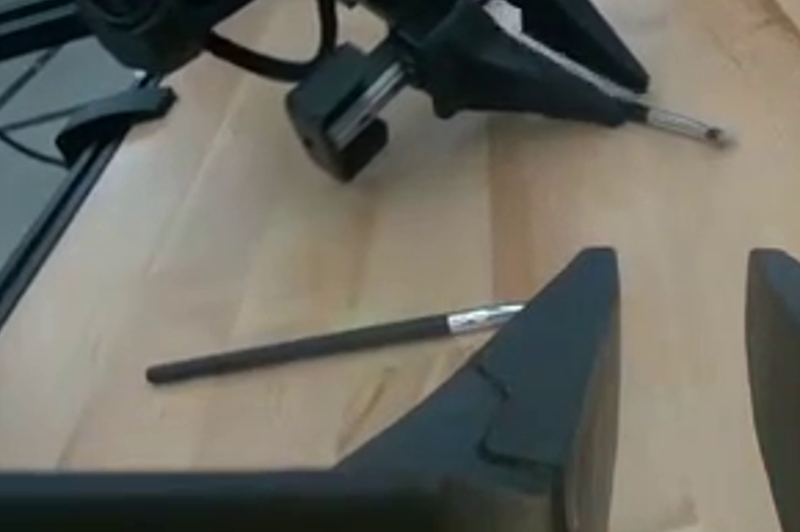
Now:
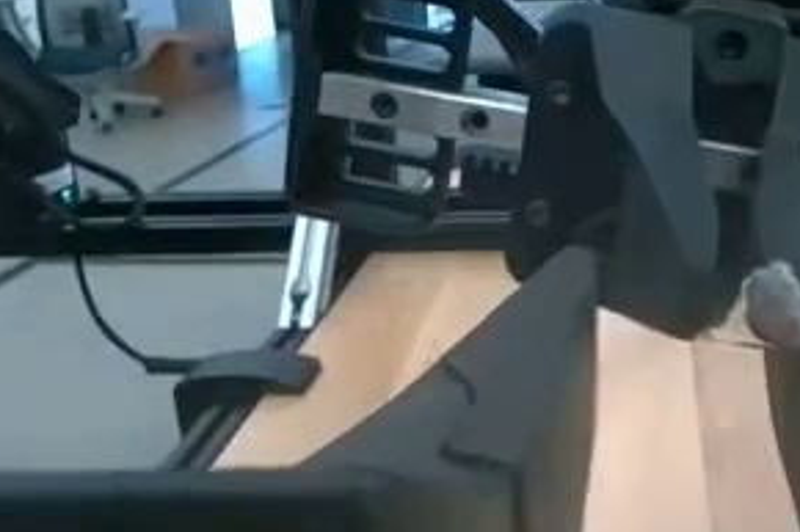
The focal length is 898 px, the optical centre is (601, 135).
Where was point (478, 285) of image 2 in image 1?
[297, 4]
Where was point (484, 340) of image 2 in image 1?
on the gripper
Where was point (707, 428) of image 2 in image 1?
hidden
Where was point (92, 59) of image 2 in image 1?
out of view
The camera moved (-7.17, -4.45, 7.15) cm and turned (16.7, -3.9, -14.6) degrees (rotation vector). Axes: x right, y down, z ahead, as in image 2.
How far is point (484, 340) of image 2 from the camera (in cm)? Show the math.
Match in image 1: it moves with the camera, so can't triangulate
Estimated depth ~ 7.8 cm
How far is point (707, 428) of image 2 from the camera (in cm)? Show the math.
Match in image 1: hidden, so can't triangulate
Estimated depth ~ 37.0 cm
